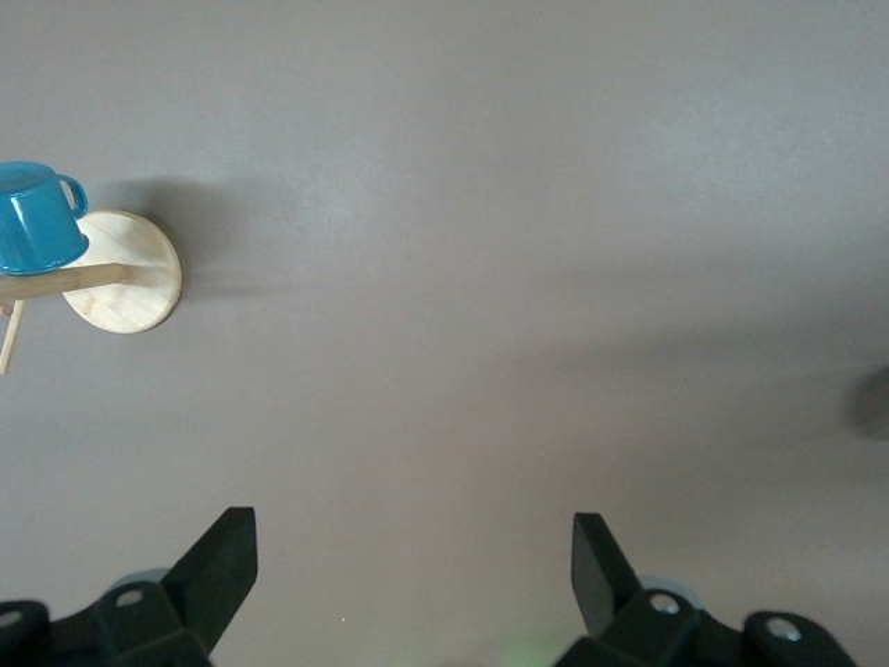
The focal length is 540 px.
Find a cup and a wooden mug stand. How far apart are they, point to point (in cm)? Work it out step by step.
Cup: at (42, 239), depth ≈ 43.5 cm
Wooden mug stand: at (125, 284), depth ≈ 57.0 cm
Offset in the image plane ≈ 2.6 cm
Depth offset = 57.0 − 43.5 = 13.5 cm
Distance = √(offset in the image plane² + depth offset²) = √(2.6² + 13.5²) = 13.7 cm
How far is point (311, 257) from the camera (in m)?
0.574
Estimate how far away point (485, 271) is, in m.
0.573
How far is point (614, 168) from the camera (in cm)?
54.8
